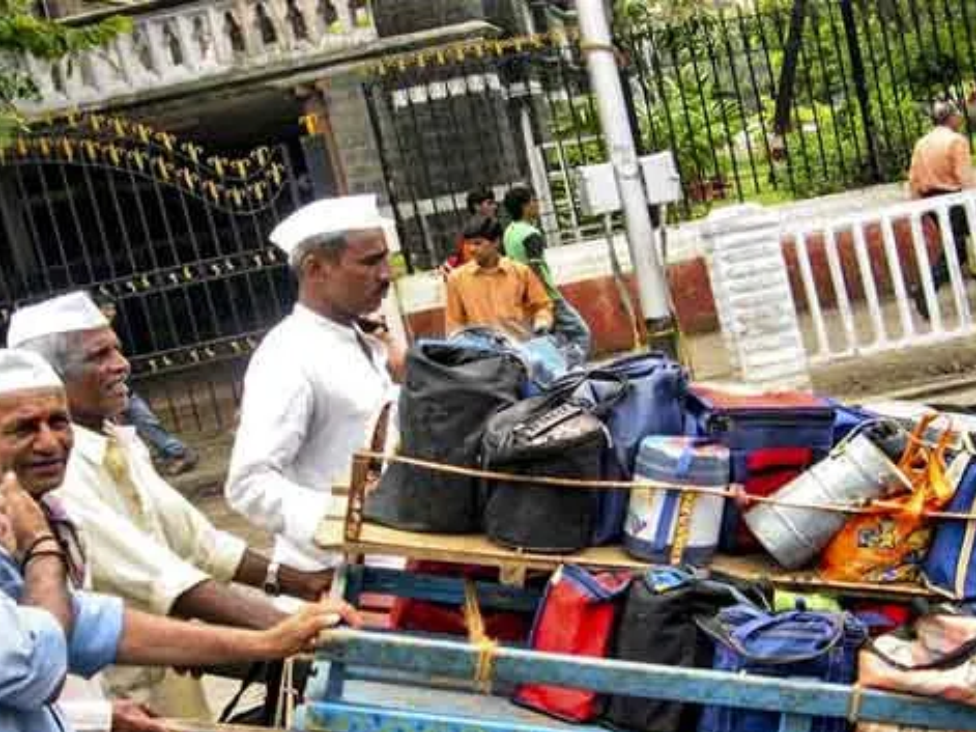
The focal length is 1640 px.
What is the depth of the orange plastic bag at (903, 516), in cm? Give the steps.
Edge pixels: (954, 431), (845, 583)
Real size ≈ 36.9 cm
Size in pixels = √((954 - 845)² + (583 - 431)²) = 187 px
Depth = focal length · real size / size in pixels = 1640 · 36.9 / 187 = 323.6 cm
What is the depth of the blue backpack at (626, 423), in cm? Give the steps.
Edge pixels: (601, 363), (618, 541)
Real size ≈ 37.5 cm
Size in pixels = √((618 - 601)² + (541 - 363)²) = 179 px
Depth = focal length · real size / size in pixels = 1640 · 37.5 / 179 = 343.6 cm
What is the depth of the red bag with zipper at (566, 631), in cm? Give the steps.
Edge pixels: (589, 568), (552, 717)
Real size ≈ 30.3 cm
Size in pixels = √((589 - 552)² + (717 - 568)²) = 154 px
Depth = focal length · real size / size in pixels = 1640 · 30.3 / 154 = 322.7 cm
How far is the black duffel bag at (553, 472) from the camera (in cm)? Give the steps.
Edge pixels: (547, 392), (547, 553)
Real size ≈ 32.4 cm
Size in pixels = 553 - 392 = 161 px
Depth = focal length · real size / size in pixels = 1640 · 32.4 / 161 = 330.0 cm
